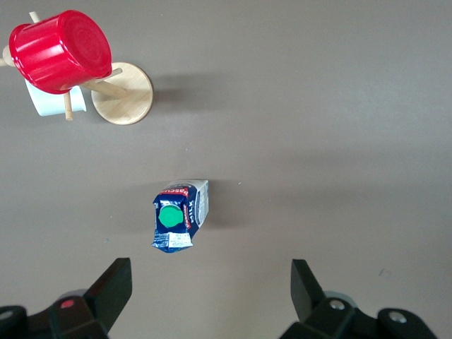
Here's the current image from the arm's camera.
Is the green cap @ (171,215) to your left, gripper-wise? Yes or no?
yes
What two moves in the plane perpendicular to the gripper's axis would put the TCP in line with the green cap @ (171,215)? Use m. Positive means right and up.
[-0.073, -0.022]
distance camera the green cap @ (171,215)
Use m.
0.403
